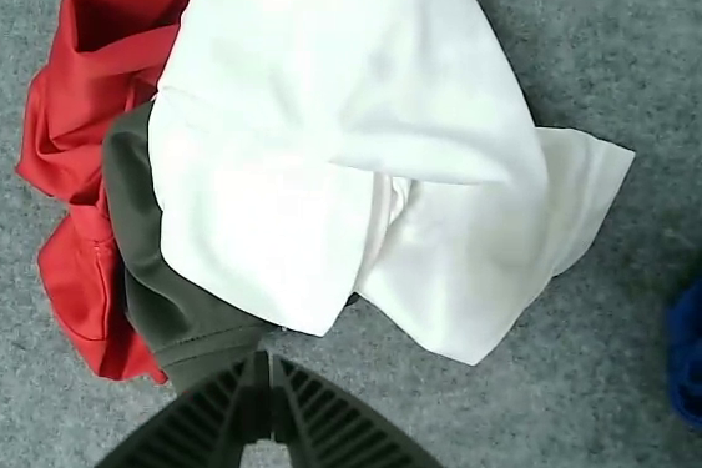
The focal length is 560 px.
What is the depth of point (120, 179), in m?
0.223
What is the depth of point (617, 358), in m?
0.260
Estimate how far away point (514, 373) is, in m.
0.268
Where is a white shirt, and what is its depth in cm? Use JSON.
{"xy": [317, 159], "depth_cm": 18.8}
